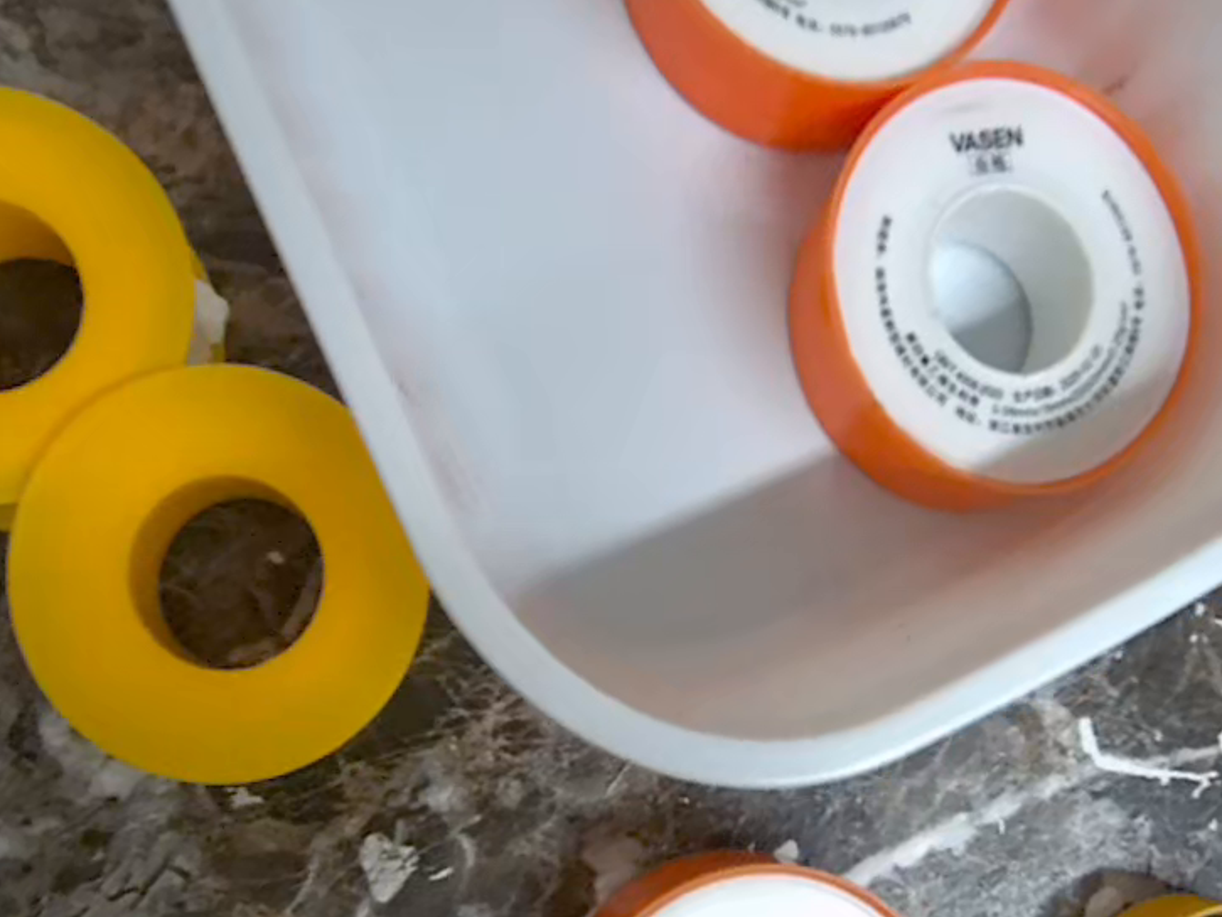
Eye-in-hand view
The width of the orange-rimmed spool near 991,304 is 7.1cm.
